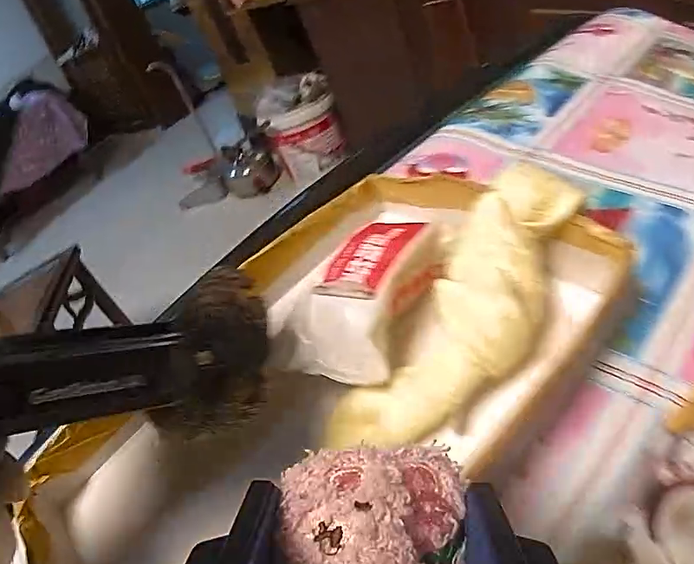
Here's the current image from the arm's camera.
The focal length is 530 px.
- From where the camera is, is the spot at pixel x=153, y=18 the more distant one compared to the spot at pixel x=314, y=19? Return a boolean.
= True
- Can you tell how far the spot at pixel x=632, y=293 is from the camera, in m? Number only.
= 0.22
- I'd like to know the distance between the spot at pixel x=56, y=242 and the spot at pixel x=153, y=18. Answer in m. Number only.
= 2.31
